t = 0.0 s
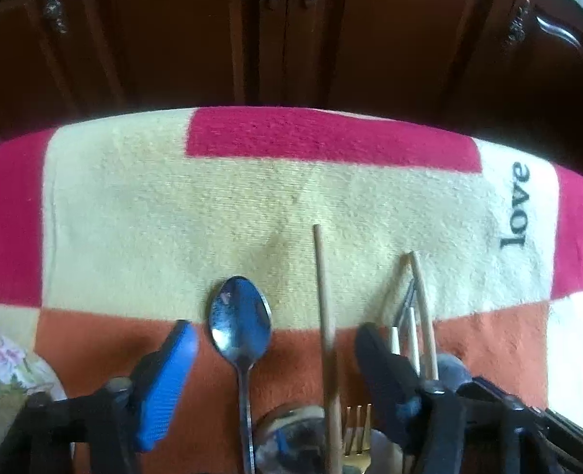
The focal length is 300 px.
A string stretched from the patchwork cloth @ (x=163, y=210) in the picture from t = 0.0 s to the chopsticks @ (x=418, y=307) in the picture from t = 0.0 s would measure 5.5 inches.
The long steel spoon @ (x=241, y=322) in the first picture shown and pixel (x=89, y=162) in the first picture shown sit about 4.7 inches from each other.
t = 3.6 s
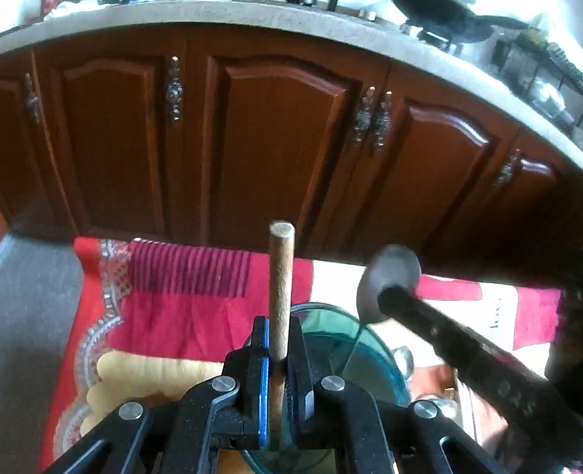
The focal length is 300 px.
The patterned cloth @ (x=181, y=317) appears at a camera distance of 11.4 inches.
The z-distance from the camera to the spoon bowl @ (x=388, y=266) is 6.3 inches.
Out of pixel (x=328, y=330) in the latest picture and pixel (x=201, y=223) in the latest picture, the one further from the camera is pixel (x=201, y=223) in the latest picture.
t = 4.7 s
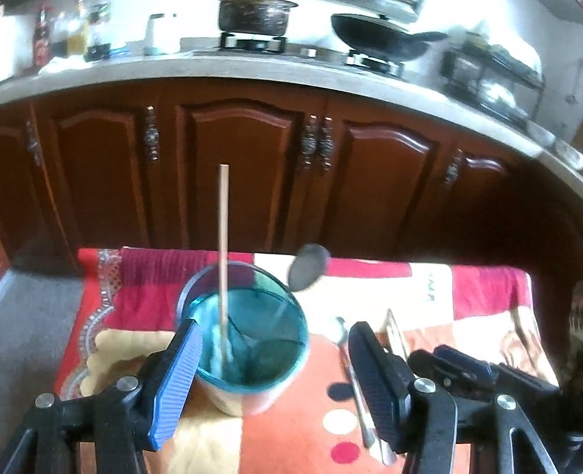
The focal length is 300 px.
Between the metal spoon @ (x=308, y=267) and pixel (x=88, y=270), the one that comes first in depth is the metal spoon @ (x=308, y=267).
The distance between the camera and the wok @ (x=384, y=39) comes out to 27.3 inches.
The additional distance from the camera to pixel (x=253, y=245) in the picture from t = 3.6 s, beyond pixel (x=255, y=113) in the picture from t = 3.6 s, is 11.3 inches.
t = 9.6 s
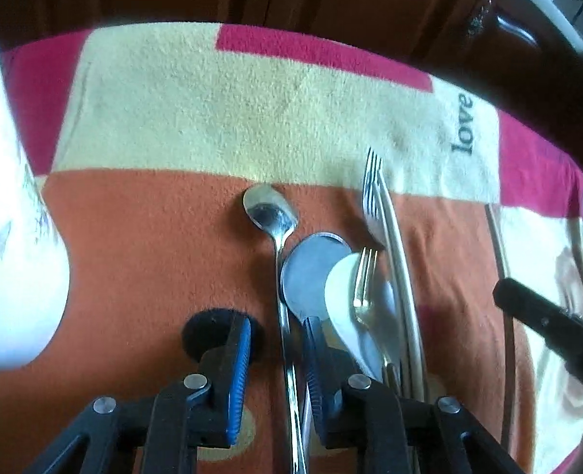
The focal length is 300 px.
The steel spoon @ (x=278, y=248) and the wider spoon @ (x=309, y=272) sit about 0.8 inches from each other.
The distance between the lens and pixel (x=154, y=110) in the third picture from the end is 22.1 inches.
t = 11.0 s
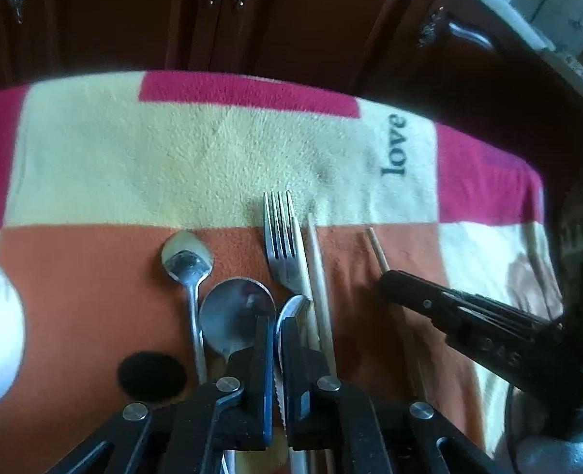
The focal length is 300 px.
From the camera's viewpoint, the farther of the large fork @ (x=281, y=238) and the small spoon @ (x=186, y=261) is the large fork.
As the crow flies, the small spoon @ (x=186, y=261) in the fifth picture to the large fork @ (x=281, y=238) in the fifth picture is 2.4 inches.
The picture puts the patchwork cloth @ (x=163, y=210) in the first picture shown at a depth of 5.4 inches.
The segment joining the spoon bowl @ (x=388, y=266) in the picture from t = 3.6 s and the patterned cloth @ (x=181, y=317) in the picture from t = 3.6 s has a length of 8.8 inches.
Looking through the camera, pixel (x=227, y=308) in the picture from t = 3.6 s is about 11.6 inches away.
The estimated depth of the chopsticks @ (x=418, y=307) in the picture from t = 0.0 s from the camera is 5.7 inches.
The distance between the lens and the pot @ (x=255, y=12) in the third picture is 24.9 inches.
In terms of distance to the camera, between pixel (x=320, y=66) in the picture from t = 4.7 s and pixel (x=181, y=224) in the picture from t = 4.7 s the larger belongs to pixel (x=181, y=224) in the picture from t = 4.7 s.
